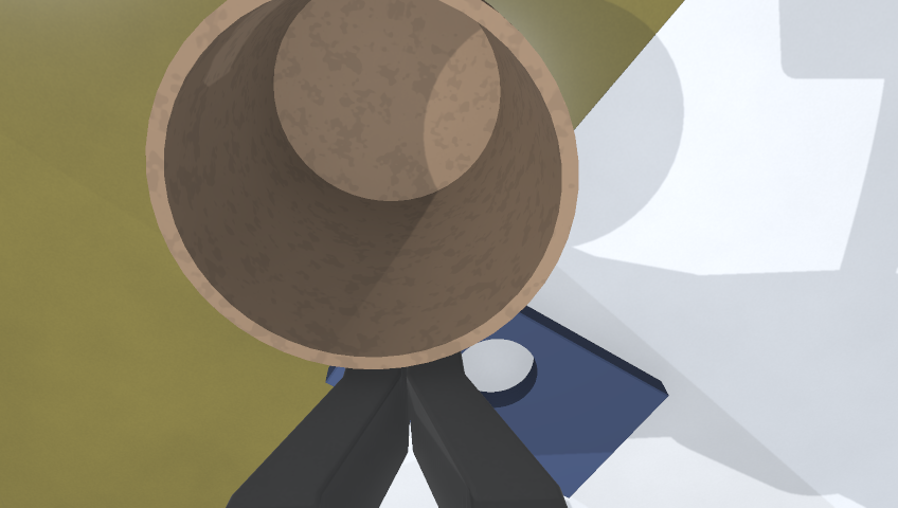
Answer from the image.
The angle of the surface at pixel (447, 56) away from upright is 90°.
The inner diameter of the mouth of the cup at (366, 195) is 6.5 cm.
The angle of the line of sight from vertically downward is 26°.
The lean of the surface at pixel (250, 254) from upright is 1°.
